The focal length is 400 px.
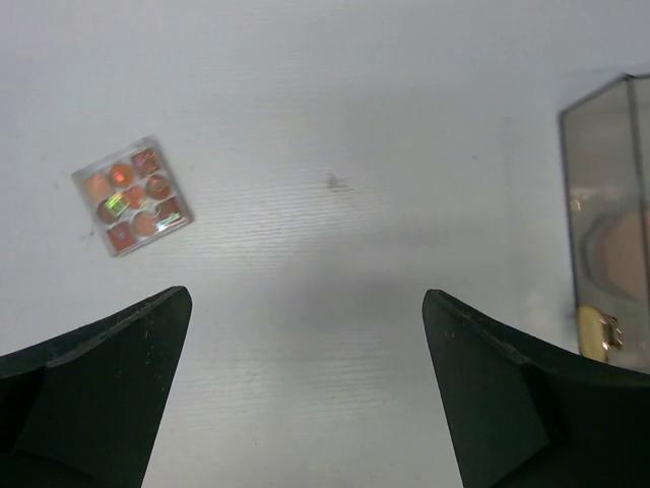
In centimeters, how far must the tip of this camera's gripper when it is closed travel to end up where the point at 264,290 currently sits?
15.9

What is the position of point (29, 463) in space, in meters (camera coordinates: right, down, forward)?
(-0.052, 0.038, 0.071)

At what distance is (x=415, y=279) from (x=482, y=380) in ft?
0.691

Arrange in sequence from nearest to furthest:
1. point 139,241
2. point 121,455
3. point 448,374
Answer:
point 121,455
point 448,374
point 139,241

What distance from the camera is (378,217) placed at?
0.302 metres

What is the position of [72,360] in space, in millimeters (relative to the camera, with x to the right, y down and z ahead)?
(-51, 22, 80)

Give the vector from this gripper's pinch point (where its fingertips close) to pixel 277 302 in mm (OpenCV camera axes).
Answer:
(-28, 23, 154)

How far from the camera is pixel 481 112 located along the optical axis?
30.1 centimetres

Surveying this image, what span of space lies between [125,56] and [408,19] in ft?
0.714

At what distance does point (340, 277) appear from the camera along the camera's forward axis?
30.1cm

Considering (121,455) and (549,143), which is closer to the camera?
(121,455)

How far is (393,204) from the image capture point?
30.2 cm

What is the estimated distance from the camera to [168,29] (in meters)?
0.299

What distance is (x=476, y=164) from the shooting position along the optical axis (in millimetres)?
302

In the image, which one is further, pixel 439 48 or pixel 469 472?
pixel 439 48

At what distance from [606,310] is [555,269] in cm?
4.4

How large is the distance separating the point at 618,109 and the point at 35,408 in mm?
317

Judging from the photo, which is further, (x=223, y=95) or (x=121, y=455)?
(x=223, y=95)

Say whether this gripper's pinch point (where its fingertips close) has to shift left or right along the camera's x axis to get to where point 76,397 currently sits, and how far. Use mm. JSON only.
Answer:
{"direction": "left", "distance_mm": 45}

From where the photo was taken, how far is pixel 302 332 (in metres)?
0.304

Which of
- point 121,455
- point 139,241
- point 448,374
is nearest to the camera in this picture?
point 121,455

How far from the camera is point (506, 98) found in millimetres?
300

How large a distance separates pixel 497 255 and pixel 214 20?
280 mm

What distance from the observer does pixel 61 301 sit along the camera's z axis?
11.94 inches

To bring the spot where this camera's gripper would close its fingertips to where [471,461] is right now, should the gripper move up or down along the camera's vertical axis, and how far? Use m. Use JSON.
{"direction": "down", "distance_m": 0.038}

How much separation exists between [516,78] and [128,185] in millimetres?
306

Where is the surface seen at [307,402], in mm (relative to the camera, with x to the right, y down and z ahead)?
(-11, 117, 305)
